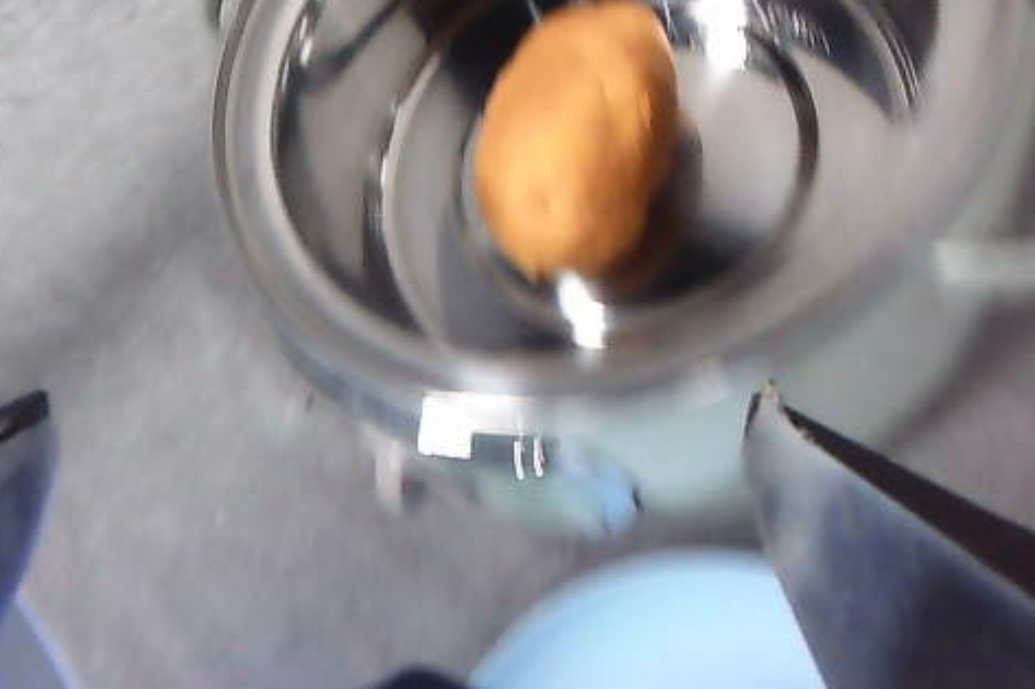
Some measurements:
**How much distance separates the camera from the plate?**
It's roughly 320 mm from the lens.

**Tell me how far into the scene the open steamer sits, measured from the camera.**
Roughly 274 mm.

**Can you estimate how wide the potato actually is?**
Around 64 mm across.

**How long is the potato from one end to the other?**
It's about 97 mm long.

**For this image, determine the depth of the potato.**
Roughly 304 mm.

